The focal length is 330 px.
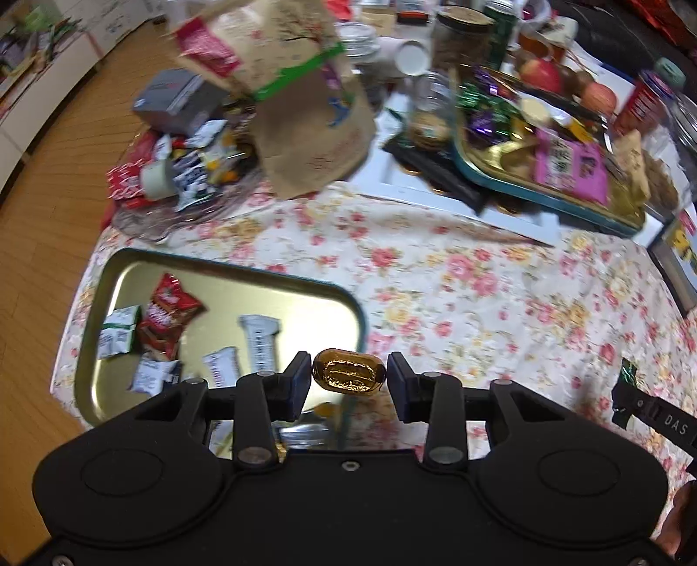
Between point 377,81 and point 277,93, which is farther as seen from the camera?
point 377,81

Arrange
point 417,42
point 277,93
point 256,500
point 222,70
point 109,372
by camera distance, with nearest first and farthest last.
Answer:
1. point 256,500
2. point 222,70
3. point 277,93
4. point 109,372
5. point 417,42

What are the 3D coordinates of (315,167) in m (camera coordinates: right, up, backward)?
(-0.039, 0.123, -0.328)

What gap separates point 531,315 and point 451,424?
28.1 centimetres

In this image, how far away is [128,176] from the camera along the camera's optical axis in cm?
34.4

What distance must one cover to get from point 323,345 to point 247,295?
0.305 ft

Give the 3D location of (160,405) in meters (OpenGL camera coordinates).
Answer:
(-0.054, -0.034, -0.076)

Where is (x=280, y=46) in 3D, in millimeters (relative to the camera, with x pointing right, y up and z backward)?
(-68, 228, -246)

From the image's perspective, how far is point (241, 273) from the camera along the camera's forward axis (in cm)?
31.5

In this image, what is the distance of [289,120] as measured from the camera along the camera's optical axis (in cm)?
29.1

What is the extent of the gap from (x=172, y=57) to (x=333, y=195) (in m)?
0.227

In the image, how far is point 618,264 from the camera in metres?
0.305

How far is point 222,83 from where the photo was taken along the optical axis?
0.799ft

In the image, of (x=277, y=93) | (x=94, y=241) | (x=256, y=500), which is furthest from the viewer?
(x=94, y=241)

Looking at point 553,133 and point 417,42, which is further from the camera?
point 417,42

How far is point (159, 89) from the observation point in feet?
1.034

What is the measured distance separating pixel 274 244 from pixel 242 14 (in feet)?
0.819

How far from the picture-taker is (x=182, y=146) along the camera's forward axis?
13.80 inches

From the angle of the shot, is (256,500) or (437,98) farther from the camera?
(437,98)

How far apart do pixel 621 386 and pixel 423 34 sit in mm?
602

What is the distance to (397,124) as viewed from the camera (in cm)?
37.3

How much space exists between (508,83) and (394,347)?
0.366 m

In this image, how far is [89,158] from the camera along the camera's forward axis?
0.856 metres
